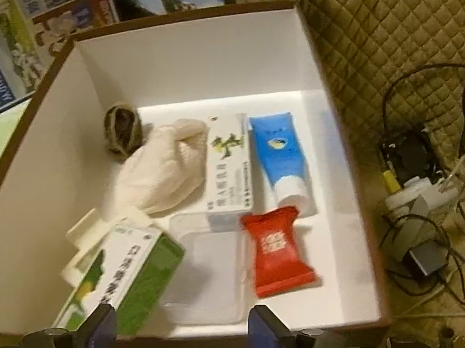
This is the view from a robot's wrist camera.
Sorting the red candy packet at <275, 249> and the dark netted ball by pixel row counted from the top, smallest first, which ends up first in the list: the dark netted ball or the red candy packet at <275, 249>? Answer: The dark netted ball.
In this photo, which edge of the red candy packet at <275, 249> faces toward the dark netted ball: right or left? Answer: Left.
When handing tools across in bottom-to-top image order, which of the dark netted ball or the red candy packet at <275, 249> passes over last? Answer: The dark netted ball.
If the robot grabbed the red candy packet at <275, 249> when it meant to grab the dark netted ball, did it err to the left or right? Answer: Right.
